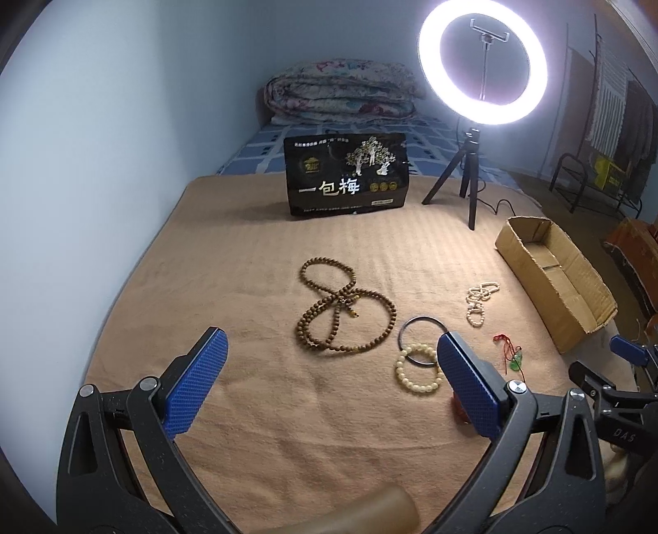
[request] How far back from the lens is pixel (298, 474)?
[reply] roughly 18.1 cm
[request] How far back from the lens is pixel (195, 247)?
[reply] roughly 41.5 cm
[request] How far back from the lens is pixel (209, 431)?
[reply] roughly 20.5 cm
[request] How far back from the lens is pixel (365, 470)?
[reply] roughly 18.4 cm
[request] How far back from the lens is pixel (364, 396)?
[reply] roughly 24.4 cm
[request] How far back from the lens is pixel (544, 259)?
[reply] roughly 38.0 cm
